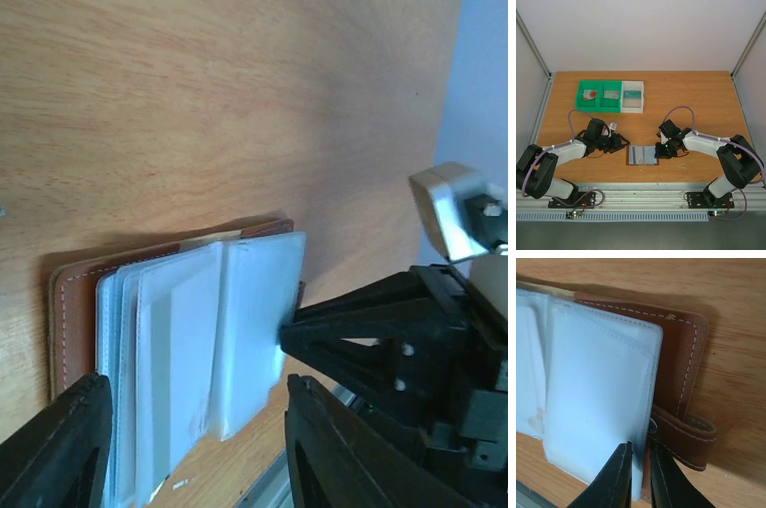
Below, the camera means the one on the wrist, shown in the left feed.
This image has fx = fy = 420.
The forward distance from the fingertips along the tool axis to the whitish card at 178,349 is 2.2 in.
